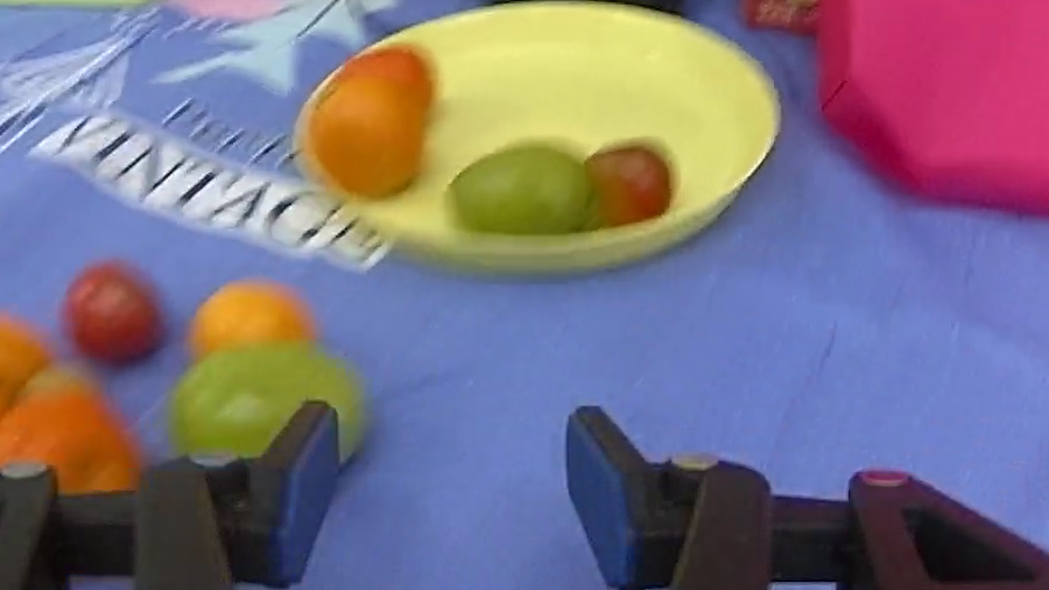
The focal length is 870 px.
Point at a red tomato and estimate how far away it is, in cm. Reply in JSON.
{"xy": [632, 182], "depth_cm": 30.1}
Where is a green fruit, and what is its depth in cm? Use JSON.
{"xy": [265, 398], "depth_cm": 20.8}
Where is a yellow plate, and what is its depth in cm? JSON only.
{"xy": [719, 83], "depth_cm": 38.5}
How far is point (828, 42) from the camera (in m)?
0.352
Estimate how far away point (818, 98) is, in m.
0.373
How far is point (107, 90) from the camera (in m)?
0.438
